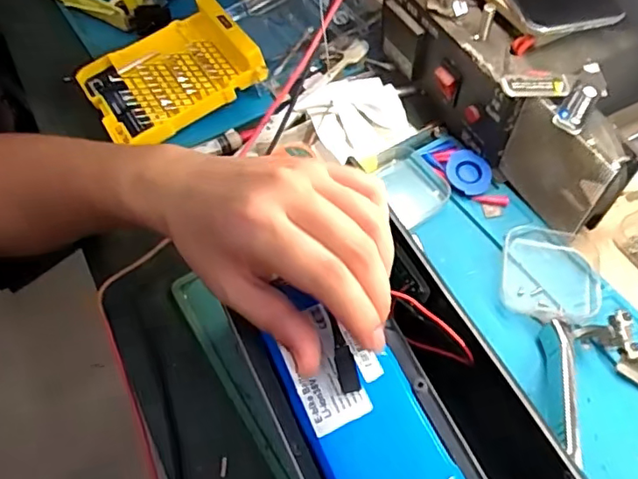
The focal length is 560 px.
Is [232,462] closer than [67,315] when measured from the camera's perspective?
Yes

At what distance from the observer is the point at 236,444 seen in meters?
0.33

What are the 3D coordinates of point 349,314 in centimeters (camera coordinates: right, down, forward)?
(1.4, 3.4, 25.2)

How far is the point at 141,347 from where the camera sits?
14.58 inches

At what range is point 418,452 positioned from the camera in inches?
10.44

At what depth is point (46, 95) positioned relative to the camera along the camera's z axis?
1.666ft

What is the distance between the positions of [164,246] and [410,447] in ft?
0.67

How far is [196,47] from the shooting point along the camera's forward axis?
1.561ft

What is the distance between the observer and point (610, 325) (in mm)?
354

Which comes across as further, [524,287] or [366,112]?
[366,112]

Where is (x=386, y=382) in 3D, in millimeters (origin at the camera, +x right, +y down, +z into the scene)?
(34, 72, 281)

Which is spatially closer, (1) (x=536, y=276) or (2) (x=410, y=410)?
(2) (x=410, y=410)

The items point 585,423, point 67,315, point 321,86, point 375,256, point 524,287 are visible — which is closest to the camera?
point 375,256

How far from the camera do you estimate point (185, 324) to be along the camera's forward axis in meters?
0.37

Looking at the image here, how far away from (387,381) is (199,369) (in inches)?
5.14

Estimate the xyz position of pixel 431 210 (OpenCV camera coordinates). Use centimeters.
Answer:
(8.4, -2.1, 40.9)

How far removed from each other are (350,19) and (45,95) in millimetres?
281

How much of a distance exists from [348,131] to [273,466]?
0.26m

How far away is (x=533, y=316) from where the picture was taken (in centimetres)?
35.8

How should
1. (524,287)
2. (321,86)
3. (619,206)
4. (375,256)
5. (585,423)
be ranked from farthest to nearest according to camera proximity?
(321,86)
(619,206)
(524,287)
(585,423)
(375,256)

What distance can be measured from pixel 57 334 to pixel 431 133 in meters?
1.01

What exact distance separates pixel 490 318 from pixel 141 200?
8.89 inches

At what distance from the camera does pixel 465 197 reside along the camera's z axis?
40.9cm
